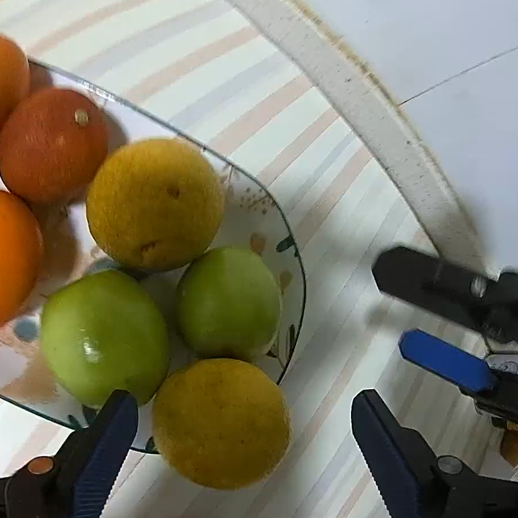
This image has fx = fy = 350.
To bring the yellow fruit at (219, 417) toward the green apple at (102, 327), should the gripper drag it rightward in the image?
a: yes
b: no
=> b
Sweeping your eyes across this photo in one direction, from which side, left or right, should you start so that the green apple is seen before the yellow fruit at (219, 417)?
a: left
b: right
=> a
